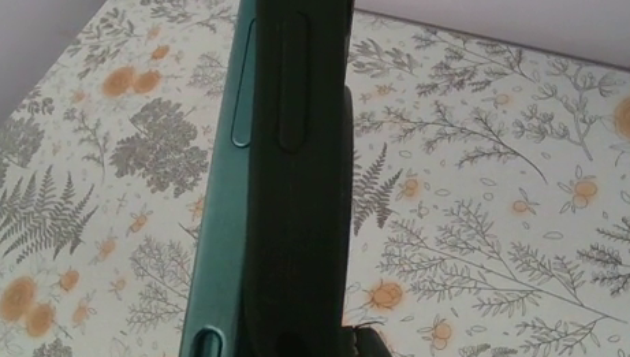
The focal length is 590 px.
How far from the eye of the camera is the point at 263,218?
0.071 metres

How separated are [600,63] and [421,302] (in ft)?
0.718

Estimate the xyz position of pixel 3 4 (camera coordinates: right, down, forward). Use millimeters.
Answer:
(-363, -202, 672)

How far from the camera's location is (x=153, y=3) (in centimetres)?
67.0

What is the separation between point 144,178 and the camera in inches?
21.23

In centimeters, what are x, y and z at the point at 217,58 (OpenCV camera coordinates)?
(-9.6, -12.0, 58.0)

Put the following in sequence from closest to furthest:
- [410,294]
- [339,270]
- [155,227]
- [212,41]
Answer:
[339,270], [410,294], [155,227], [212,41]

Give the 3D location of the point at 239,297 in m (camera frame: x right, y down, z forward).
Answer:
(-0.009, 0.014, 0.071)

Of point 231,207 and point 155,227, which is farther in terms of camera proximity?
point 155,227

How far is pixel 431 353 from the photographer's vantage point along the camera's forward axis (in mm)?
369

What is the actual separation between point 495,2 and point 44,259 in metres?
0.446

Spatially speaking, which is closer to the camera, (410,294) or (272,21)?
(272,21)

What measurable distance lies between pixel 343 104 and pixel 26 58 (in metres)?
0.749

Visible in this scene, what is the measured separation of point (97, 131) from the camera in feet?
1.955

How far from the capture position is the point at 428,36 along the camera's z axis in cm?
49.2

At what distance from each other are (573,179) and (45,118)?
1.754 feet

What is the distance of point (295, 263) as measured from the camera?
70 mm

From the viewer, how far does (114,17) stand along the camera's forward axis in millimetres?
688

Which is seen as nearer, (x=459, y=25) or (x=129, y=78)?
(x=459, y=25)

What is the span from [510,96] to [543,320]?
16.8 cm

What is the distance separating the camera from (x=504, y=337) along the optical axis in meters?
0.357

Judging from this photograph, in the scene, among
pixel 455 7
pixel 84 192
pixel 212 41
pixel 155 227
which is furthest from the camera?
pixel 212 41

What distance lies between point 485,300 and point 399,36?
0.793ft
